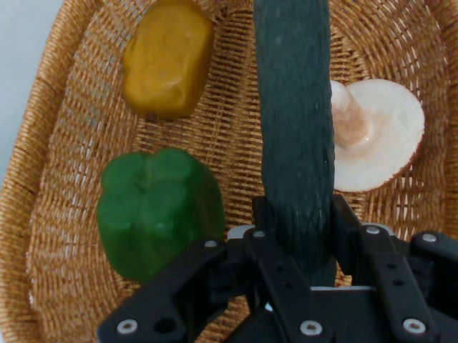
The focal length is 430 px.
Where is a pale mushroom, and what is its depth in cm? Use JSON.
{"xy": [375, 139], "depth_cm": 25.5}
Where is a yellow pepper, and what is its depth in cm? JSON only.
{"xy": [167, 58], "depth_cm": 28.7}
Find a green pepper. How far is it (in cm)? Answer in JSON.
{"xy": [159, 209], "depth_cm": 21.9}
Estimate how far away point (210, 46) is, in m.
0.300
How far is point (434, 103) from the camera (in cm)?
27.8
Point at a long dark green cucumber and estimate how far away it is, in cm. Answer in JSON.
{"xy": [293, 122], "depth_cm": 16.7}
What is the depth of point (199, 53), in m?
0.289
